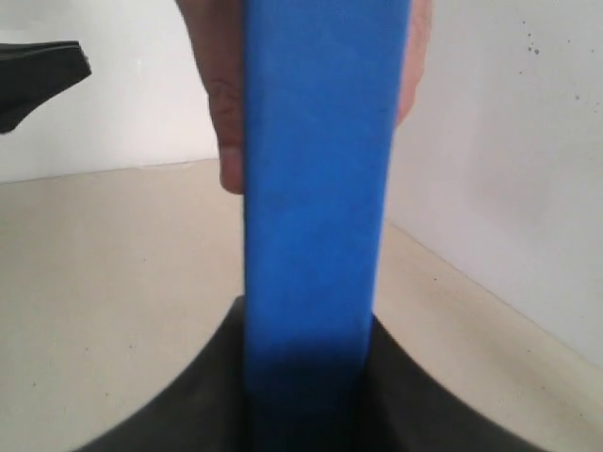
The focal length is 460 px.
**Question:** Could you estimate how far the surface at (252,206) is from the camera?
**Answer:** ~0.081 meters.

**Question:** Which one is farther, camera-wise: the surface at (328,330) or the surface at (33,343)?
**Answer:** The surface at (33,343).

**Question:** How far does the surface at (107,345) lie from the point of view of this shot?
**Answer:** ~0.474 meters.

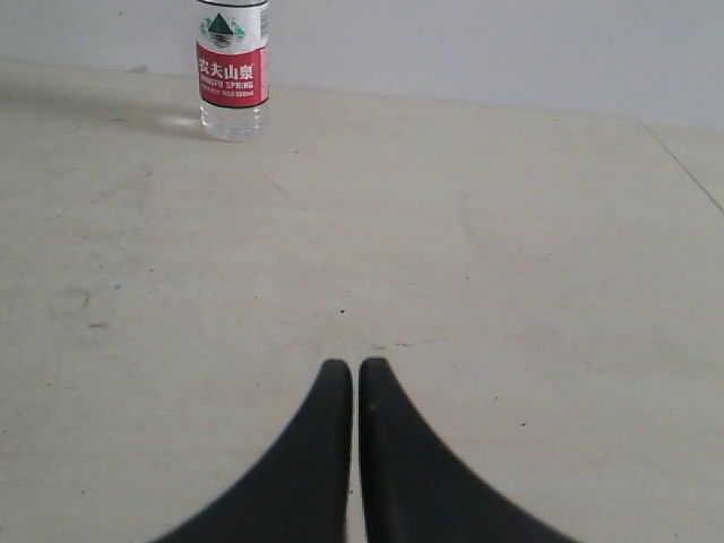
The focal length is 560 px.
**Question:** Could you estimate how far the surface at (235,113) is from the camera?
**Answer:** ~0.524 meters.

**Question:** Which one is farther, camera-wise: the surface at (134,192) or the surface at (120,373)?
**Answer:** The surface at (134,192).

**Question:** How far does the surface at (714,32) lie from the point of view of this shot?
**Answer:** ~0.619 meters.

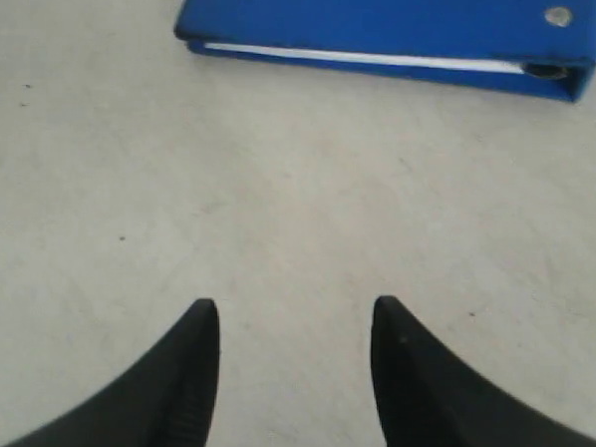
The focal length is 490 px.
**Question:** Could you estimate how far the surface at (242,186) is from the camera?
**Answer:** ~0.177 meters.

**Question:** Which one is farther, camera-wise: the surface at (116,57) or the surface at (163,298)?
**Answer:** The surface at (116,57).

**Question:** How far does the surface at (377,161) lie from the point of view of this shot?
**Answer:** ~0.173 meters.

